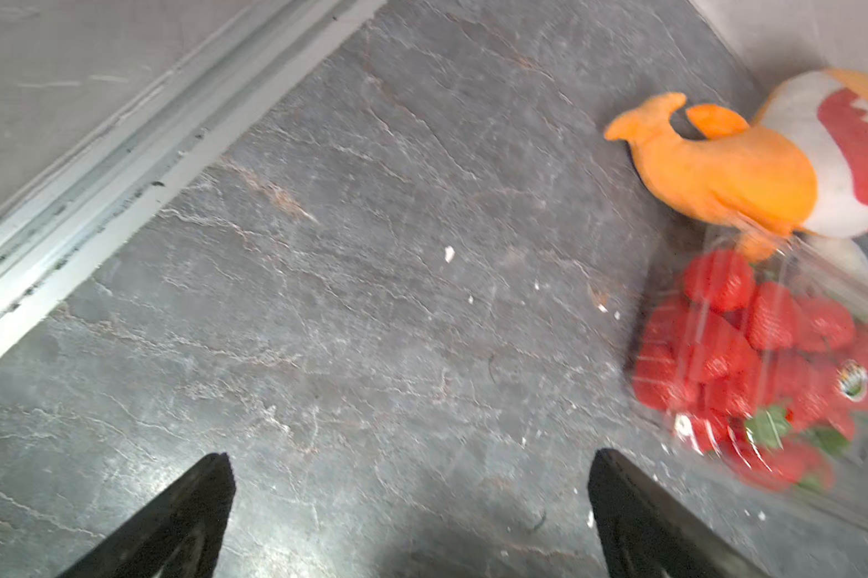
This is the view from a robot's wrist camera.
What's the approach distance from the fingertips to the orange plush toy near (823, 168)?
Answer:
7.6 in
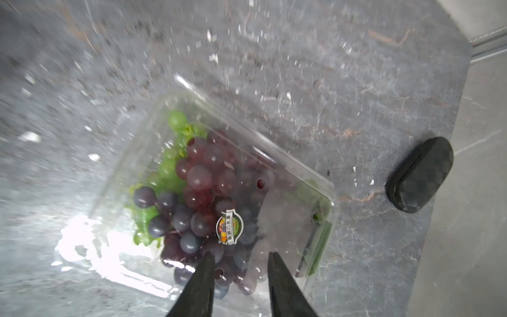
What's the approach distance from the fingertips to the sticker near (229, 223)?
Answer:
1.6 in
